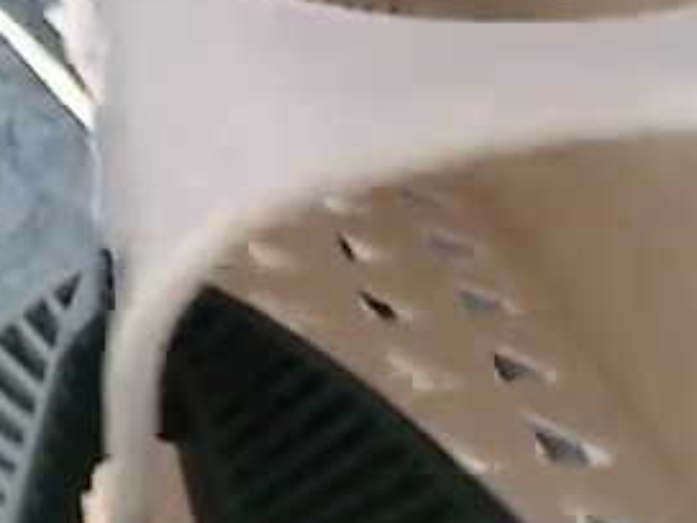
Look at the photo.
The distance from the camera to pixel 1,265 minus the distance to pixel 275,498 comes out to 134 mm.
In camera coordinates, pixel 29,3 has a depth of 218 mm.
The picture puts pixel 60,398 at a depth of 105 mm.
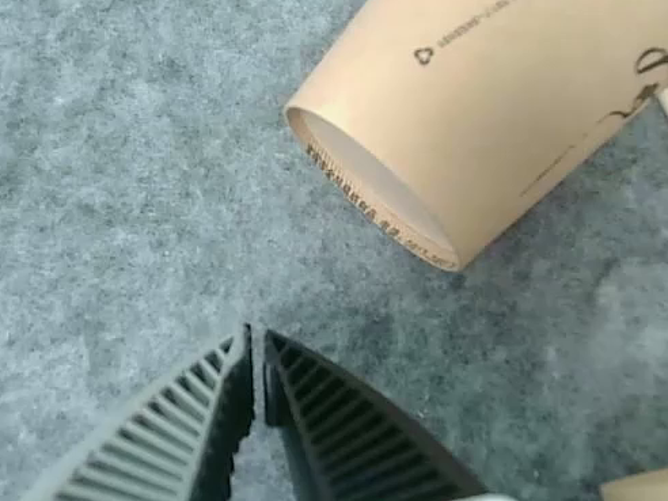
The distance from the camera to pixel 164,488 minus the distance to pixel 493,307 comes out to -72 mm.
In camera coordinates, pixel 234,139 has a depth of 163 mm.
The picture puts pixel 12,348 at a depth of 152 mm.
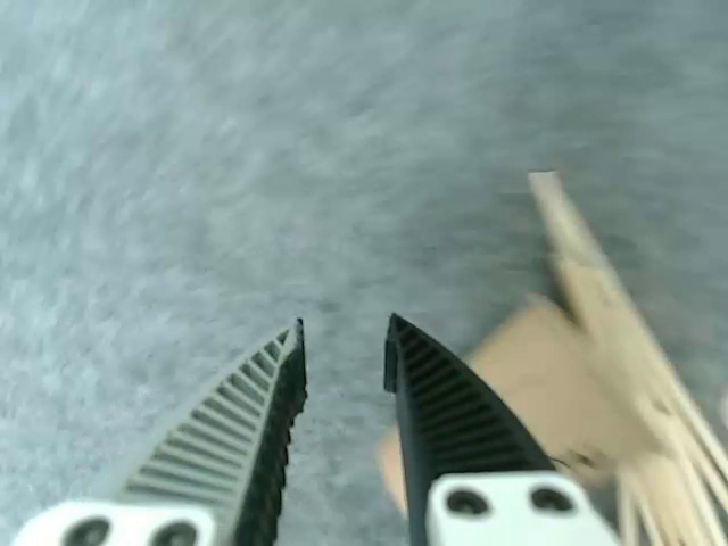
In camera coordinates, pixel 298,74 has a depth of 200 mm.
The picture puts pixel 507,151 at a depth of 223 mm.
